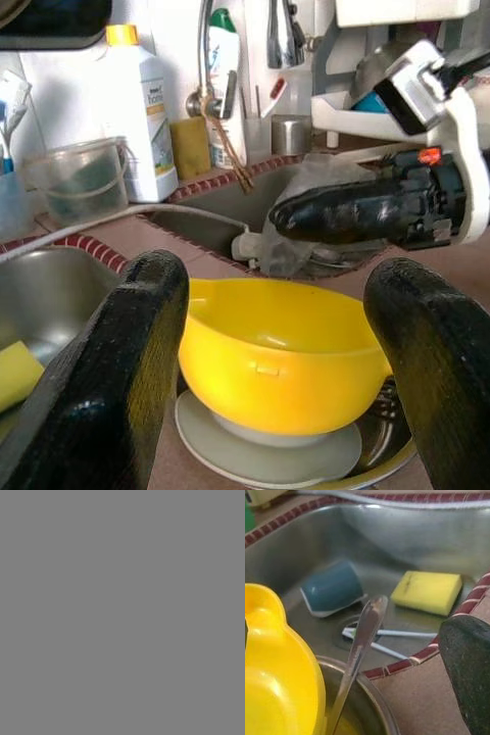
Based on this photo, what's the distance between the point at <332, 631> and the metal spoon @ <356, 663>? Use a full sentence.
Going straight from the point at <332, 631> to the metal spoon @ <356, 663> covers 13.0 in.
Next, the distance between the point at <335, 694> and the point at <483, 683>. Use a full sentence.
Going straight from the point at <335, 694> to the point at <483, 683> covers 4.2 in.
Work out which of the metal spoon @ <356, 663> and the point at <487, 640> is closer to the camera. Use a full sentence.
Of the metal spoon @ <356, 663> and the point at <487, 640>, the camera is closer to the point at <487, 640>.
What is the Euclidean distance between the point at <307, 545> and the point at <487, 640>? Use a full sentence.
Going straight from the point at <307, 545> to the point at <487, 640> covers 21.3 in.
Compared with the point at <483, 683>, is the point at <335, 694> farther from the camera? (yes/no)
Yes
